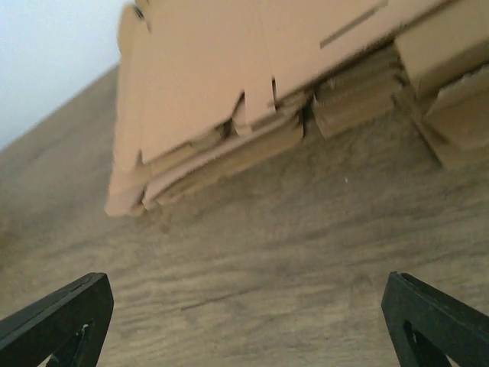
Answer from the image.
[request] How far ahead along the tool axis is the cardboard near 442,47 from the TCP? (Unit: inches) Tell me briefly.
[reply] Looks like 4.8 inches.
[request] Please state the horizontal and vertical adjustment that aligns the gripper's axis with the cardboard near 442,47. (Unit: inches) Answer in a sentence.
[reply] The move is 4.5 inches to the right and 2.8 inches up.
